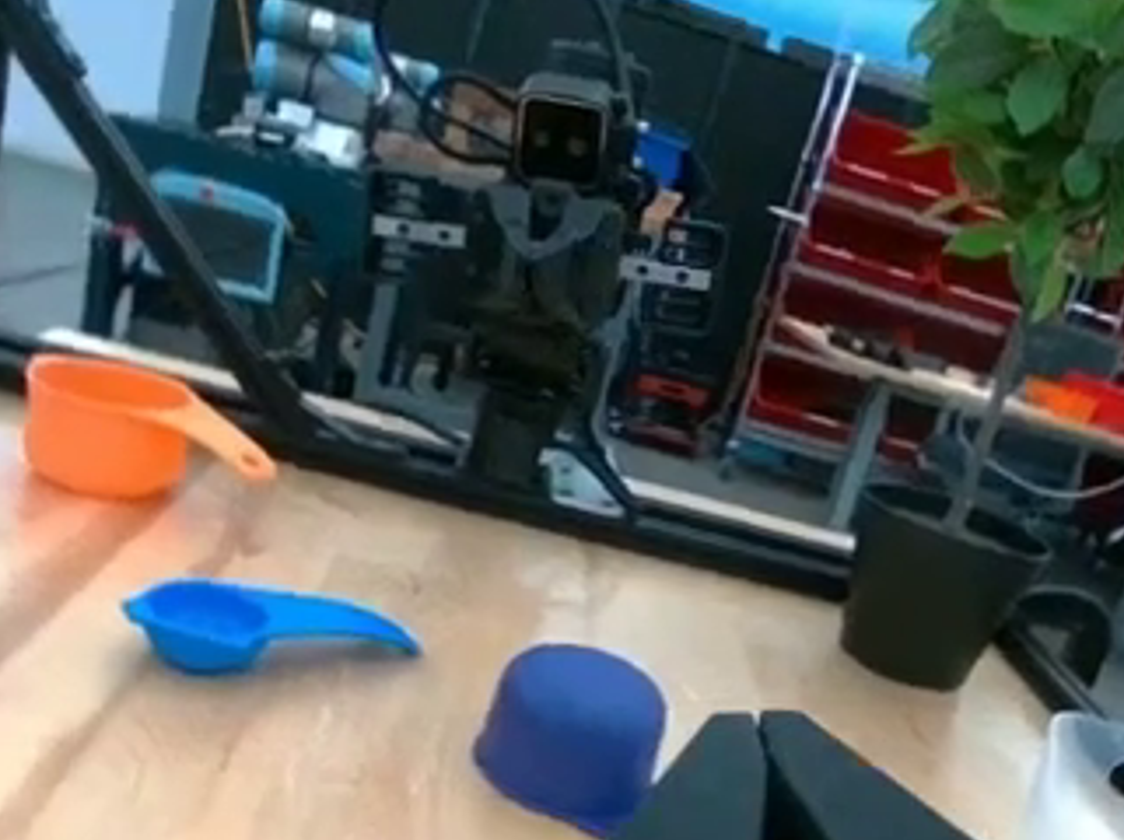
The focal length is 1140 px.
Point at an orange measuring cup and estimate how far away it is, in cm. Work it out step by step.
Location: (117, 418)
Edges: (26, 424), (249, 438)
Apparent size = sqrt((249 - 26)^2 + (438 - 424)^2) = 223 px
Physical size ≈ 10.8 cm
Depth = focal length * physical size / apparent size = 1140 * 10.8 / 223 = 55.2 cm
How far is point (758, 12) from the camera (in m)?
4.02
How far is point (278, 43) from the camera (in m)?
2.36
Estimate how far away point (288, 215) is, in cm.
247.6
